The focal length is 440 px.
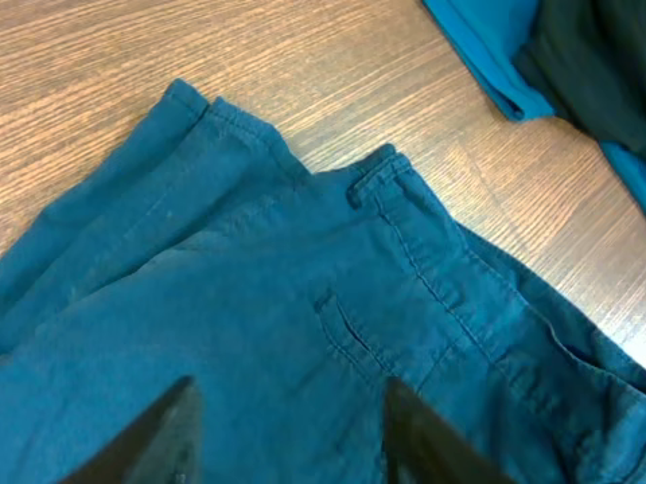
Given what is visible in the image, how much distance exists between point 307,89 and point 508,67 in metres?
0.17

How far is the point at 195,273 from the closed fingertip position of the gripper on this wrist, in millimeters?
111

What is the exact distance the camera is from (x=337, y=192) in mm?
236

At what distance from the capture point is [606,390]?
0.22 metres

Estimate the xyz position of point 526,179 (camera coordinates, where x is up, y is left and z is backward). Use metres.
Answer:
(0.047, -0.151, -0.335)

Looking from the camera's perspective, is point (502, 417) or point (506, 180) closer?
point (502, 417)

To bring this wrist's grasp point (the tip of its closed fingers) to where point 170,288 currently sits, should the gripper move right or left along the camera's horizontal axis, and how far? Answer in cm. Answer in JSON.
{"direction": "left", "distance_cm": 5.9}

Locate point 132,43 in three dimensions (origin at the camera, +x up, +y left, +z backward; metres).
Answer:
(0.109, 0.104, -0.231)

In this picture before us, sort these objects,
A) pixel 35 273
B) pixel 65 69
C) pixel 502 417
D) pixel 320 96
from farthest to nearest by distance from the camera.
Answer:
pixel 320 96 → pixel 502 417 → pixel 65 69 → pixel 35 273

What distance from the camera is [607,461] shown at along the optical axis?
206mm

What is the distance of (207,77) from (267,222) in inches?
3.84

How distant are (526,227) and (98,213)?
11.02 inches

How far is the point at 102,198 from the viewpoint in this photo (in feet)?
0.65

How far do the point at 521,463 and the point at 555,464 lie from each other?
1.6 cm

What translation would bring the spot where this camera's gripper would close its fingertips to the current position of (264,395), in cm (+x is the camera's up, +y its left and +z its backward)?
(-3.6, 1.9, -10.2)

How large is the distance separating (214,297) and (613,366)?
0.20 metres

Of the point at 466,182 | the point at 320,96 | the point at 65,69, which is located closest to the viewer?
the point at 65,69

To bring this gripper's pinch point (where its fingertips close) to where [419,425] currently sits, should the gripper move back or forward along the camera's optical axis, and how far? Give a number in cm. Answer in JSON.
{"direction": "back", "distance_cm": 2.3}

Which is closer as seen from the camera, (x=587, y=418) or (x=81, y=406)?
(x=81, y=406)

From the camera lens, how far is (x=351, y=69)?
29.1 centimetres

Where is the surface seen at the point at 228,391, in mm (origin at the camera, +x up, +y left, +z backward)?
(-66, 42, -189)

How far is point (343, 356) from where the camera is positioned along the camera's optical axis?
21.6 centimetres

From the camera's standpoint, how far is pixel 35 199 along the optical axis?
0.638 feet

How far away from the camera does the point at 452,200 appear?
29.9 centimetres

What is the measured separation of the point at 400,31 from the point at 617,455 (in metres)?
0.28

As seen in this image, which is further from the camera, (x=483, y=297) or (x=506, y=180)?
(x=506, y=180)

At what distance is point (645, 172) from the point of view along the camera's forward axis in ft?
1.25
